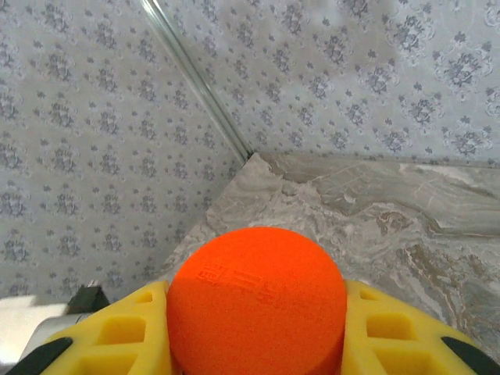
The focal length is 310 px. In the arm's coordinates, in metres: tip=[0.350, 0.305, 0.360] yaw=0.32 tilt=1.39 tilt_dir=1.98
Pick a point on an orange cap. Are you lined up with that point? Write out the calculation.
Orange cap: at (258, 300)
Going straight down, the gripper lands at: (254, 303)
Offset right in the image: about 0.007 m
Offset up in the image: about -0.008 m
Image right, in the arm's axes = (cos(yaw), sin(yaw)) = (cos(0.32), sin(0.32)) = (0.949, 0.315)
Image up, in the arm's axes = (-sin(yaw), cos(yaw)) = (-0.315, 0.949)
Move = offset right * image right + offset up * image up = 0.007 * (0.949, 0.315) + (-0.008) * (-0.315, 0.949) = (0.009, -0.005) m
Goal = tip + move = (0.350, 0.305) + (0.009, -0.005) = (0.359, 0.300) m
Length of the move = sqrt(0.009^2 + (-0.005)^2) = 0.010 m
Lined up (within 0.02 m)? 0.010 < 0.02, so yes
